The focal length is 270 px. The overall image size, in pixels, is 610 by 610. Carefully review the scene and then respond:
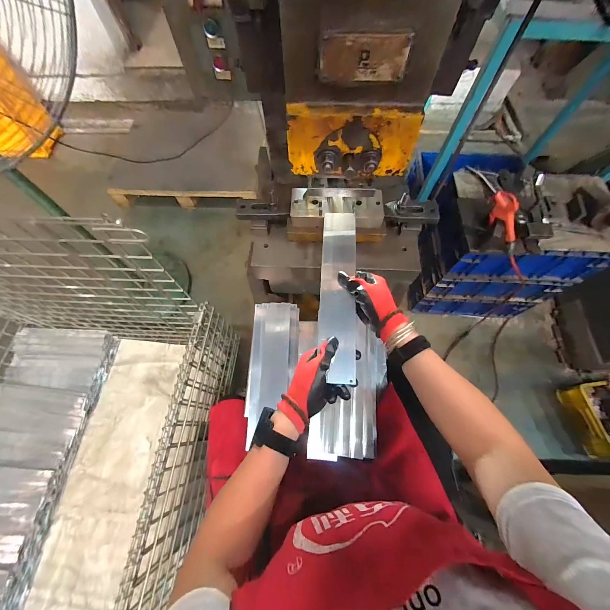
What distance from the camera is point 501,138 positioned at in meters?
1.564

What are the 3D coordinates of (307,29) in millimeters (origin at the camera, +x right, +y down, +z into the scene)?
(2, -269, 266)

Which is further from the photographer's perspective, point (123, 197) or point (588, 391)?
point (123, 197)

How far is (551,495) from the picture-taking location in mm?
254

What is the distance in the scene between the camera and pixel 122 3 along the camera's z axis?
1.270 metres

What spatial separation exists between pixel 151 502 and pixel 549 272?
130.0 centimetres

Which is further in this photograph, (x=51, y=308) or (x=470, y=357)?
(x=470, y=357)

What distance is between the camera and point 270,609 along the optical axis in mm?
214

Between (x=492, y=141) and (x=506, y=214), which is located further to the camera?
(x=492, y=141)

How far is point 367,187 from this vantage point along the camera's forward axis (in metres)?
0.479

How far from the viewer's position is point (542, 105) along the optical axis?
160.3 centimetres

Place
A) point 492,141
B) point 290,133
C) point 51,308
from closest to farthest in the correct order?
point 290,133 → point 51,308 → point 492,141

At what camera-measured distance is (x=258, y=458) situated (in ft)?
1.192

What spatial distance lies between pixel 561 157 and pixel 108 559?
233.3cm

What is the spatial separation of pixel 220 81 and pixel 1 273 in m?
0.665

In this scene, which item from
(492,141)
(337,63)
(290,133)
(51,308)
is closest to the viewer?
(337,63)

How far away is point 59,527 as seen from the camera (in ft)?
2.697

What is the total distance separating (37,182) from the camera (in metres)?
1.560

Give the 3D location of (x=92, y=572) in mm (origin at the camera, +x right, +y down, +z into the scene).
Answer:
(-607, 765, 778)

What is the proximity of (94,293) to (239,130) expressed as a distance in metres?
1.100

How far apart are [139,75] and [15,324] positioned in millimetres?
1440

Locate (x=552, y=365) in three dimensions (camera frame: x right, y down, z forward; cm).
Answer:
(104.9, 25.8, 115.5)

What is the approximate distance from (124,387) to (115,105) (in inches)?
63.87
